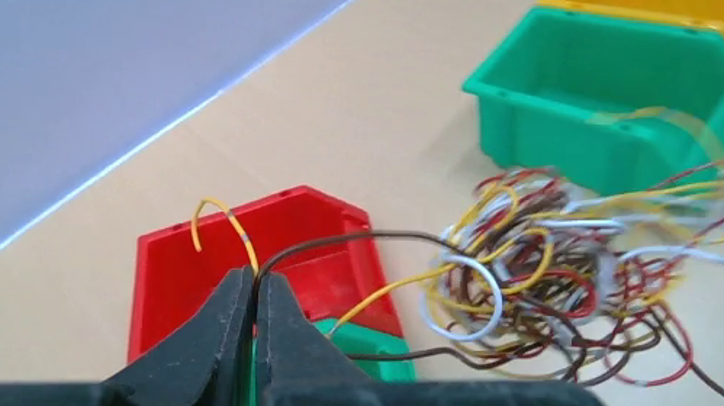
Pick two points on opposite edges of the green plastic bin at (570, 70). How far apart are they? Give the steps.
Real size ≈ 13.6 cm
Edge pixels: (591, 187), (614, 18)
Size in pixels = √((614 - 591)² + (187 - 18)²) = 171 px
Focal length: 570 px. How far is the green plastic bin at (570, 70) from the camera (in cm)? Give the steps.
Distance = focal length · real size / size in pixels = 570 · 13.6 / 171 = 45.3 cm
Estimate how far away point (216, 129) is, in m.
0.643
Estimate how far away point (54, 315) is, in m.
0.532
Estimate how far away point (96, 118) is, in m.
0.619
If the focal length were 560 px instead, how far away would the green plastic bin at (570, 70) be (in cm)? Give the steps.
Distance = focal length · real size / size in pixels = 560 · 13.6 / 171 = 44.5 cm
